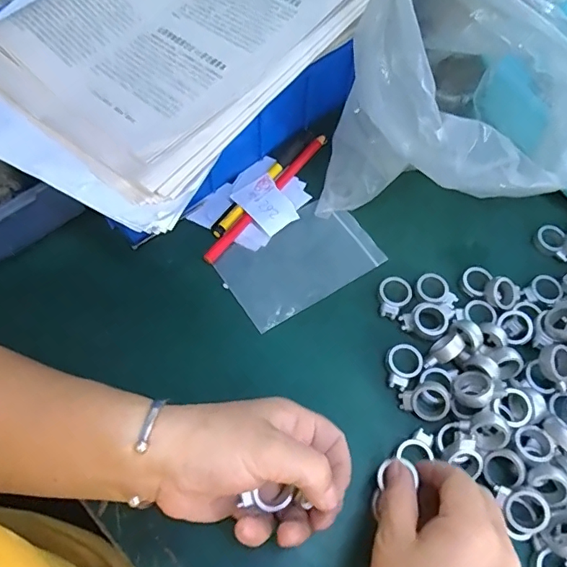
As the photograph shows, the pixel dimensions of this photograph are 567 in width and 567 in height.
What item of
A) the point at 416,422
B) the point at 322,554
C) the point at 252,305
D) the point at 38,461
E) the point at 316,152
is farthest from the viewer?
the point at 316,152

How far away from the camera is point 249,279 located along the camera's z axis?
386mm

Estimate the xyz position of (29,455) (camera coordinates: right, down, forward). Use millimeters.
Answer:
(-130, 89, 255)

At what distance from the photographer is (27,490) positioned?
0.896 ft

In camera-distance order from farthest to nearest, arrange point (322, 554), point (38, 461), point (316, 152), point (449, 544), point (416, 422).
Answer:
point (316, 152) → point (416, 422) → point (322, 554) → point (38, 461) → point (449, 544)

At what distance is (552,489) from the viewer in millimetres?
311

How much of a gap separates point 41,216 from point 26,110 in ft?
0.251

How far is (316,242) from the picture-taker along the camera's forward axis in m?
0.404

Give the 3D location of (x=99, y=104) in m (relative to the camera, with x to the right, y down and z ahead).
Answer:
(-0.122, -0.119, 0.331)

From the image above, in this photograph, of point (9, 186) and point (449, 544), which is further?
point (9, 186)

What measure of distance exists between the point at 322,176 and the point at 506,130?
0.516 ft

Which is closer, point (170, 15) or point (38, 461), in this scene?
point (38, 461)

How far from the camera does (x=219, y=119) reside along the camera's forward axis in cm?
31.2

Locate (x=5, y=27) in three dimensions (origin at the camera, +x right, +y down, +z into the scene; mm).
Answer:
(-204, -188, 368)

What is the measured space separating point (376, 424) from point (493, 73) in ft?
0.964

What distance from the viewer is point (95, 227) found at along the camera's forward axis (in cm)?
40.4

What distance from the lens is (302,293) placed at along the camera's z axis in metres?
0.381

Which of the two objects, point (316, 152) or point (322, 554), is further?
point (316, 152)

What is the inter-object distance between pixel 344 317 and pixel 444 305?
0.076 metres

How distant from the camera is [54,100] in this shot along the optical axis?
0.338m

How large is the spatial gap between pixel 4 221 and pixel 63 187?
0.224 feet

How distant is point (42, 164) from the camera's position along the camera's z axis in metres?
0.321

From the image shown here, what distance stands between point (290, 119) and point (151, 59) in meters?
0.129
